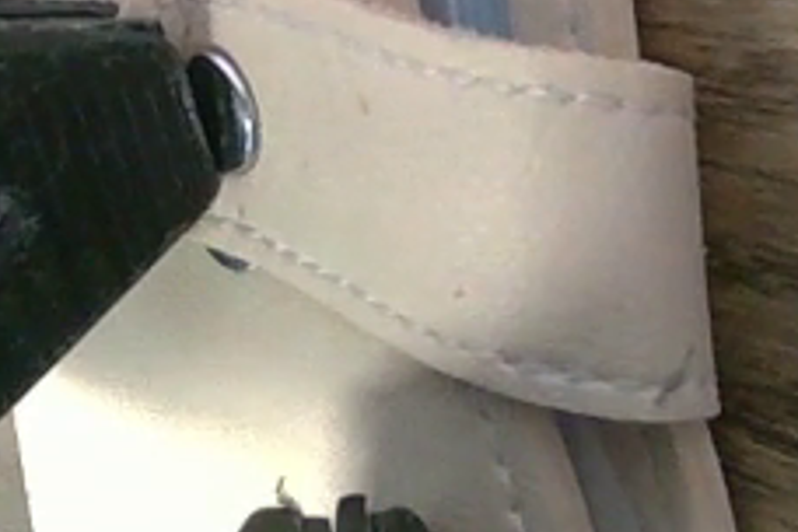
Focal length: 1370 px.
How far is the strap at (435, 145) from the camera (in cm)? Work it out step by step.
Physical size ≈ 2.0 cm
Edge pixels: (389, 340), (461, 37)
Size in the image = √((461 − 389)² + (340 − 37)²) = 311 px
Distance = focal length × physical size ÷ size in the image = 1370 × 2.0 ÷ 311 = 8.8 cm
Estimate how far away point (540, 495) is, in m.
0.09
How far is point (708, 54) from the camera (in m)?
0.09
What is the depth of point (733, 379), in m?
0.09
